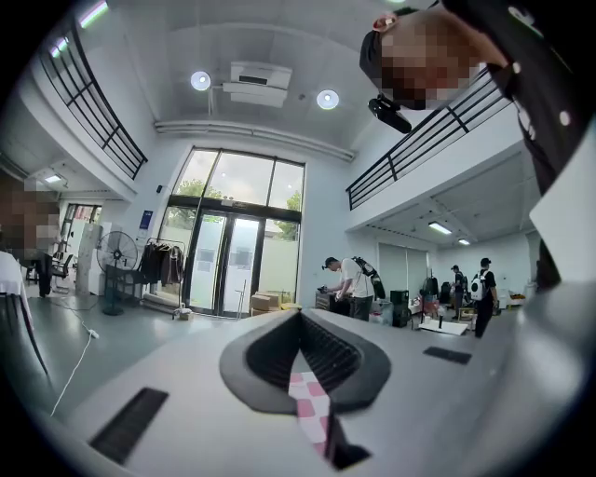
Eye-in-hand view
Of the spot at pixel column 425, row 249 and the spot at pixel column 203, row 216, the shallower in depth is the spot at pixel column 203, row 216.
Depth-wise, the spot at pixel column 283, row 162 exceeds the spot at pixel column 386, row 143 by 1.42 m.
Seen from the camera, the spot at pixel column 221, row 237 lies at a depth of 3.07 m.
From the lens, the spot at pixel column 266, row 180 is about 3.65 m away.
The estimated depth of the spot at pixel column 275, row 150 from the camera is 3.63 m.
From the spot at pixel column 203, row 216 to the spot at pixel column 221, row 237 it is 0.72 m.
